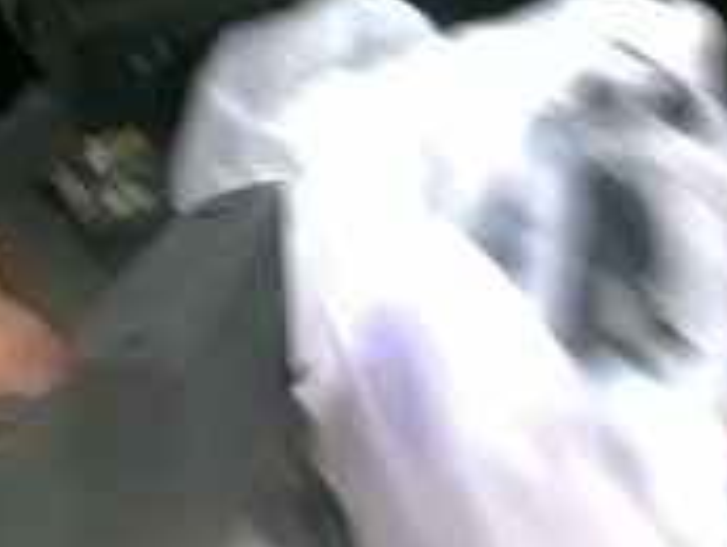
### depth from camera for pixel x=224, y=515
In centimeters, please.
8.1 cm.

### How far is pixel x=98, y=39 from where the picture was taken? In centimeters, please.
12.6 cm.

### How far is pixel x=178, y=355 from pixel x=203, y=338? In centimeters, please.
0.4 cm.

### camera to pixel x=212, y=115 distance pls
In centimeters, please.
14.3 cm.

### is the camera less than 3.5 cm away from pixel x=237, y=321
No.

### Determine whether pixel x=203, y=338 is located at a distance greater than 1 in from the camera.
Yes.

